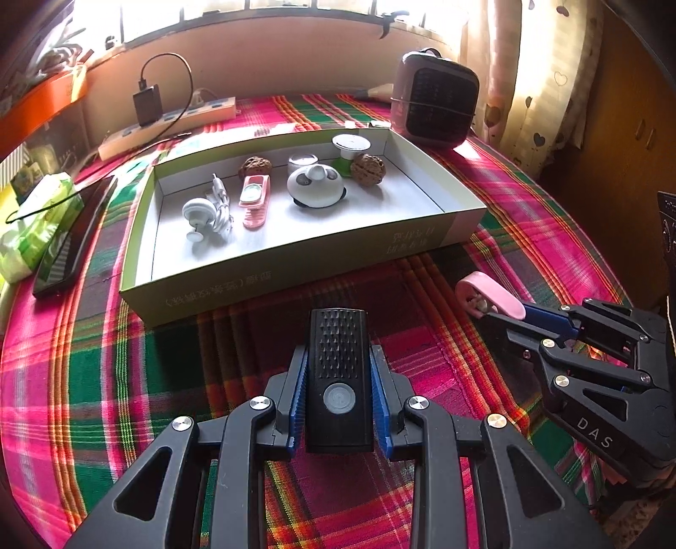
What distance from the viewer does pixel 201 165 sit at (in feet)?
0.625

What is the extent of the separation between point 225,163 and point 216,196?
47 mm

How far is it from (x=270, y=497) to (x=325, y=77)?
0.663 metres

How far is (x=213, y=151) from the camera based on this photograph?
0.611ft

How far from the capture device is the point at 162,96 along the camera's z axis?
33.7 centimetres

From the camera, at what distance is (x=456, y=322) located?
0.149 m

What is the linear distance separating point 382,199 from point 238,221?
0.119 metres

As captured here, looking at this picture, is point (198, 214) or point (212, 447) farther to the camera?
point (198, 214)

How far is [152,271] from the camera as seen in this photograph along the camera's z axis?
14.2 cm

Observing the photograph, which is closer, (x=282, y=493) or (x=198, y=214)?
(x=282, y=493)

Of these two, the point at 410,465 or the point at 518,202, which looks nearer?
the point at 410,465

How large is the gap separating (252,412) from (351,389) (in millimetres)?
42

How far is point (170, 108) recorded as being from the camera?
0.365 meters

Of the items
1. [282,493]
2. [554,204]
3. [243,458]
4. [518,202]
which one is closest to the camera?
[243,458]

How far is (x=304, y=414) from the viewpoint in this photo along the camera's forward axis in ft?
0.309

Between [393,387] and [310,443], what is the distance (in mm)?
40

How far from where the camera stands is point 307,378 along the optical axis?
0.336 feet

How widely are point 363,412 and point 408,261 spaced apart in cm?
10.9

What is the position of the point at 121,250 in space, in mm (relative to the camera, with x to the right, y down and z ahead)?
(-175, -30, 156)

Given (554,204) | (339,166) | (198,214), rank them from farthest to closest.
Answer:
(554,204) → (339,166) → (198,214)

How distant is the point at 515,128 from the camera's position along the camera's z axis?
0.599 meters

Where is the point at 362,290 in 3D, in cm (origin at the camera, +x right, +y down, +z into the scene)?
(1.5, 0.2, 15.5)

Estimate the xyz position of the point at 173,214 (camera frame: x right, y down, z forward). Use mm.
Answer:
(-135, -60, 178)
